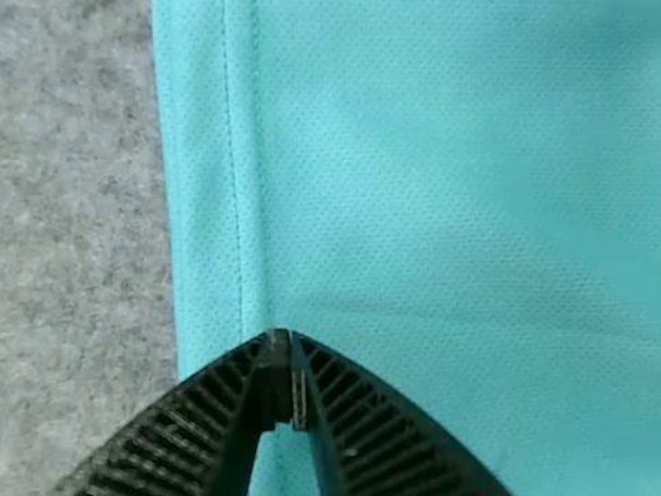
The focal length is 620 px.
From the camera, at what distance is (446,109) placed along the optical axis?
5.98 inches

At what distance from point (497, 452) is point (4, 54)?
150 millimetres

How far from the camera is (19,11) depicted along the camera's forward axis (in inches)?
6.01

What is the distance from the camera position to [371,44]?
0.150 m

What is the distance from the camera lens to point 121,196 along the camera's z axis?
0.150 m

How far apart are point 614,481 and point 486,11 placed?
11.2 cm

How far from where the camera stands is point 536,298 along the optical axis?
145 mm

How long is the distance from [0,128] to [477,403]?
0.130 metres

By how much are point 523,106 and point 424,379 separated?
0.070 meters

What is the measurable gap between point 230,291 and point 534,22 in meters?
0.097

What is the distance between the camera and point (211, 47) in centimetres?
14.9

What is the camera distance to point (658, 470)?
14.4 centimetres

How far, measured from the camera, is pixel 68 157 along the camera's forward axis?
150 millimetres

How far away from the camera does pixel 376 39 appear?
0.150 m

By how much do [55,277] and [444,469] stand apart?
0.341 ft

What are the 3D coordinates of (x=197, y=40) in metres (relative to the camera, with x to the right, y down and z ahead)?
(-0.032, -0.049, 0.148)

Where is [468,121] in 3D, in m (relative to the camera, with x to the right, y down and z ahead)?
(0.033, -0.030, 0.152)

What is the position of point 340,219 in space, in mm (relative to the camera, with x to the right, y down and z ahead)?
(2, -7, 147)
